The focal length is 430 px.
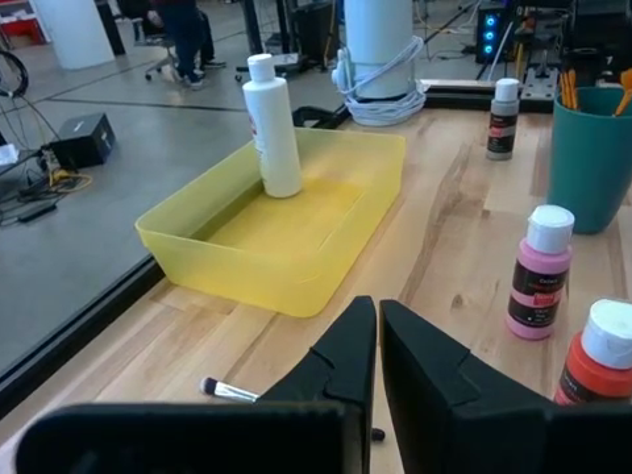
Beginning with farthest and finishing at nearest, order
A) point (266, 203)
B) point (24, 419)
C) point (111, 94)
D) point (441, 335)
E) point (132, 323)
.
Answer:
point (111, 94), point (266, 203), point (132, 323), point (24, 419), point (441, 335)

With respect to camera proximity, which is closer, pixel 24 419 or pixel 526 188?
pixel 24 419

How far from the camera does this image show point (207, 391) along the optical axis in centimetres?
30.3

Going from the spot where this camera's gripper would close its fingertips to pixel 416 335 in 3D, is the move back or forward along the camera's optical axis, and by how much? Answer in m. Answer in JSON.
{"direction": "back", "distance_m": 0.027}

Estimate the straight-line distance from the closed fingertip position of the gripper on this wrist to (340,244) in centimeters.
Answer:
25.5

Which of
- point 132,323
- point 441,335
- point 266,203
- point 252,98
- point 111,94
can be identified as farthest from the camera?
point 111,94

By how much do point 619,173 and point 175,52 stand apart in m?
3.839

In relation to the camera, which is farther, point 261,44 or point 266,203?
point 261,44

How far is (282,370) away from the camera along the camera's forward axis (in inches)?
12.60

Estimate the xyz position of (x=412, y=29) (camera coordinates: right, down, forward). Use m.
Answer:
(0.152, -0.325, 0.661)

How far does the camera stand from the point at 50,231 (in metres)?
2.176

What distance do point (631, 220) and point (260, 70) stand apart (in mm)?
416

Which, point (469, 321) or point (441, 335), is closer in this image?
point (441, 335)

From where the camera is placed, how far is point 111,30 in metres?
4.274

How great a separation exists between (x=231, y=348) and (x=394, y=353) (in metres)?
0.280

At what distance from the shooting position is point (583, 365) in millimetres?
203

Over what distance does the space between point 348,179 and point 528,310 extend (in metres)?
0.292

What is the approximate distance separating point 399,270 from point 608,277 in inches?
7.16

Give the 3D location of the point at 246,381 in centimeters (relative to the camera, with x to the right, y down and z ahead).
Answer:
(-5.0, 10.6, 31.5)

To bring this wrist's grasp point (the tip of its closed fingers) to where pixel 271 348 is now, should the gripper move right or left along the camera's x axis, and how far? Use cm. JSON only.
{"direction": "left", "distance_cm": 5.0}

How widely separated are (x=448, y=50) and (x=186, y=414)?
3.842 meters

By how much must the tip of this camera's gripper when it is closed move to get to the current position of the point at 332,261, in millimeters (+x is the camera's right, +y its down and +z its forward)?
(-1, 0, 250)

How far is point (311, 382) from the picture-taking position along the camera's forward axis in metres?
0.064

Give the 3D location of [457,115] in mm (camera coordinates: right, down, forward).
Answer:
(230, -197, 680)

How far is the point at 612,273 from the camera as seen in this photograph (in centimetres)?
36.0

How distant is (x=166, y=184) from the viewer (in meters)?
2.359

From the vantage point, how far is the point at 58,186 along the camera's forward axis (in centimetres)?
256.5
